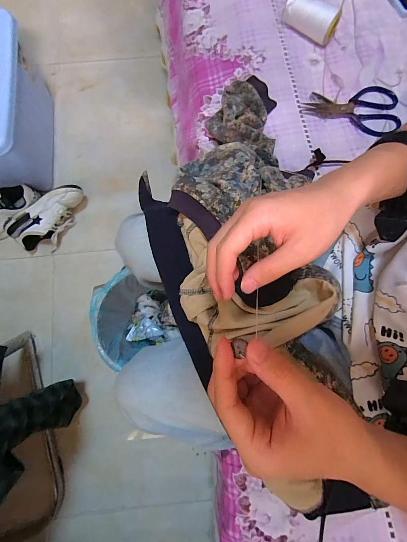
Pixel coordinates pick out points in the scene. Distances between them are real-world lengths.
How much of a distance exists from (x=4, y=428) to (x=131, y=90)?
44.87 inches

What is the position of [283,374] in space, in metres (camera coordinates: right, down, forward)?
(0.053, 0.068, 0.181)

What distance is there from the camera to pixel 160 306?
0.85 m

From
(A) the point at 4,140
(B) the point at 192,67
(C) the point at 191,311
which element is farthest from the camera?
(A) the point at 4,140

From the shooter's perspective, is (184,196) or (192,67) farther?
(192,67)

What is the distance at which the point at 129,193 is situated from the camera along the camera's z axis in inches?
39.42

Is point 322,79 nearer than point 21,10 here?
Yes

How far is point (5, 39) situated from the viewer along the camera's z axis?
790 mm

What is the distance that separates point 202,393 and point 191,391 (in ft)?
0.05

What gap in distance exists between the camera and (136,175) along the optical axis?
3.383ft

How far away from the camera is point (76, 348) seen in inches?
35.60

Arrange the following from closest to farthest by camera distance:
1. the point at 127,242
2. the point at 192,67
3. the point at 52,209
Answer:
1. the point at 127,242
2. the point at 192,67
3. the point at 52,209

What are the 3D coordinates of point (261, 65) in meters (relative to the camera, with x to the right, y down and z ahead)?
(0.119, -0.424, 0.565)

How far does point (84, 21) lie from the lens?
1.13 m

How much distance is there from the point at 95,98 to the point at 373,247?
115.2 cm

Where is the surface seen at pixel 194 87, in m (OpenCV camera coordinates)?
(-0.019, -0.403, 0.606)

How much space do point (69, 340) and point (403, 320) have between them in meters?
0.91

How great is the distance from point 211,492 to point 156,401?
0.64m

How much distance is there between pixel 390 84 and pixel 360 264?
1.524ft

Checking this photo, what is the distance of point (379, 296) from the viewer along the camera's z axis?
0.31m

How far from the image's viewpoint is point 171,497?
0.81 meters

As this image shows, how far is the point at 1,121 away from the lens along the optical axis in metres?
0.76

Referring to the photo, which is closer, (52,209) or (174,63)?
(174,63)
